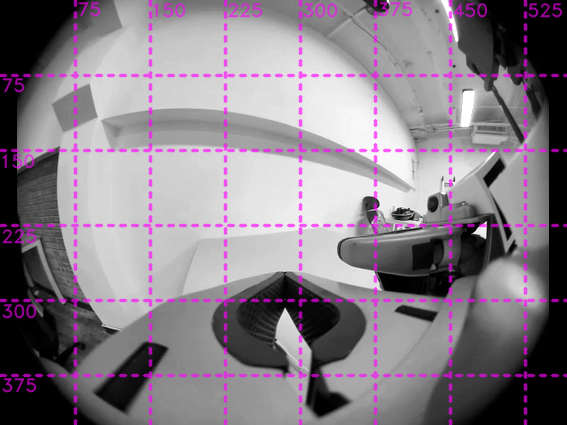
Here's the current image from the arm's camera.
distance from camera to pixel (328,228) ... 1.11m
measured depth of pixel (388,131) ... 1.30m
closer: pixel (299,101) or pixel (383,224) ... pixel (299,101)
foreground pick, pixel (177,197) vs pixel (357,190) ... pixel (177,197)
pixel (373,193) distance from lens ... 1.43m
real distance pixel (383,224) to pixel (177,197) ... 1.88m
